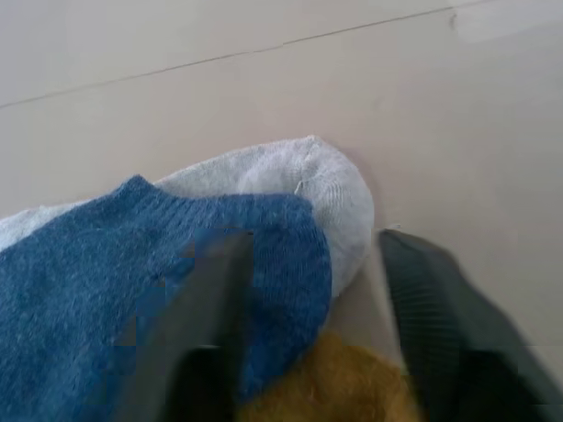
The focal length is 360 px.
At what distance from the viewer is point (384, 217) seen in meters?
0.132

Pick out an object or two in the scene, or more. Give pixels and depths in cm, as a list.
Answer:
- blue sock (128, 296): 10.9 cm

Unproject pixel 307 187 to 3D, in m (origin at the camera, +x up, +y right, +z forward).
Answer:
(0.008, 0.009, 0.132)

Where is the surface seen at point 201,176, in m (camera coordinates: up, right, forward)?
(0.014, -0.033, 0.149)

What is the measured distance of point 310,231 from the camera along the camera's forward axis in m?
0.109

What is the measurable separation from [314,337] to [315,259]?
2.2 centimetres

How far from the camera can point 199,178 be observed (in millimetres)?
148

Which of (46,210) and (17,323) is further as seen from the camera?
(46,210)

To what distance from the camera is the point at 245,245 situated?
3.55 inches

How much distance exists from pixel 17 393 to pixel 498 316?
0.115 meters

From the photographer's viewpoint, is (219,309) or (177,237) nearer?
(219,309)

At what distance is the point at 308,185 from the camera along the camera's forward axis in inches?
5.19

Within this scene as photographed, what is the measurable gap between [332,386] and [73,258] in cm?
9.0

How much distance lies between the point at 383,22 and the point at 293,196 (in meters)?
0.172

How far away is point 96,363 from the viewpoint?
0.097 meters

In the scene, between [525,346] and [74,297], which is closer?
[525,346]

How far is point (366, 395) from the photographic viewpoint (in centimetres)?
8.6

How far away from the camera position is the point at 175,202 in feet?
0.430
